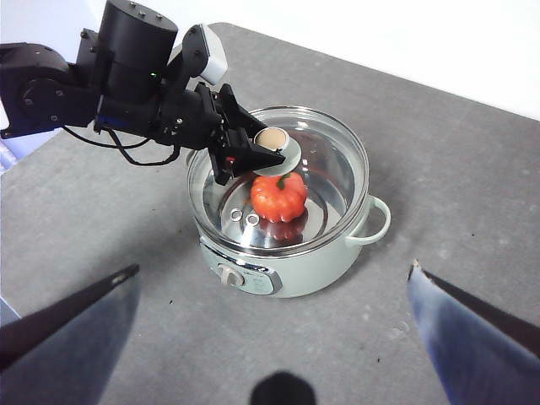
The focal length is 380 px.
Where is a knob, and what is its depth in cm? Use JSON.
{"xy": [231, 278], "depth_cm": 47.8}
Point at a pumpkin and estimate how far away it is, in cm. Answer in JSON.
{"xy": [278, 196], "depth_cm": 51.7}
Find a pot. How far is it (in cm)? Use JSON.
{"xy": [283, 261], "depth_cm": 43.9}
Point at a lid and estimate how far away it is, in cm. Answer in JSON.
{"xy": [332, 164], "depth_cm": 56.4}
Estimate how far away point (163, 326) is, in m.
0.540
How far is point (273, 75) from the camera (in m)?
0.852
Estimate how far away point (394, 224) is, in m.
0.597
